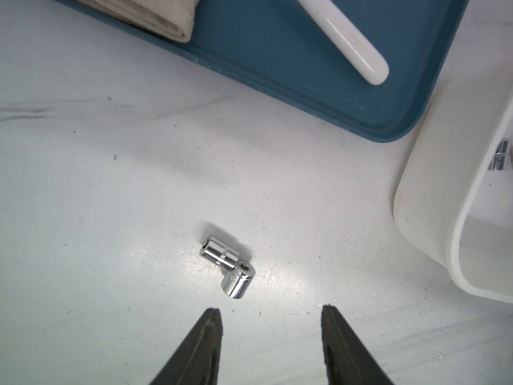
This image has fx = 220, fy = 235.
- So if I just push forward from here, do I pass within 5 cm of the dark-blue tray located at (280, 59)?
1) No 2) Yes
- 1)
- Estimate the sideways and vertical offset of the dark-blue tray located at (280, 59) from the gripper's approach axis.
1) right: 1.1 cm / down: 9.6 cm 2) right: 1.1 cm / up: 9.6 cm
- 2)
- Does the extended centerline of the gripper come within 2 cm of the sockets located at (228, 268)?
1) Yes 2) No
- 2)
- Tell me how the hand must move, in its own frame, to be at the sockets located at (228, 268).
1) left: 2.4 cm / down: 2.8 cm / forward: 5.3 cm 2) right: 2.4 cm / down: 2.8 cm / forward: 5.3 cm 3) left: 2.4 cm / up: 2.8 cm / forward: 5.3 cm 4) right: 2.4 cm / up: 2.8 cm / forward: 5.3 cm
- 1)
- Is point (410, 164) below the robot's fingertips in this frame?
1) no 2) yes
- 1)
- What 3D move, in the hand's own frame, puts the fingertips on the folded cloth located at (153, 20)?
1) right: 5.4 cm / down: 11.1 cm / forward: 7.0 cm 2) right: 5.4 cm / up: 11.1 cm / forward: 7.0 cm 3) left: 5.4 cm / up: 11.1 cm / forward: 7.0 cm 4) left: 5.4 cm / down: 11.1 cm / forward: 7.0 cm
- 3)
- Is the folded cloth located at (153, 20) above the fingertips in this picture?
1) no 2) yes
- 2)
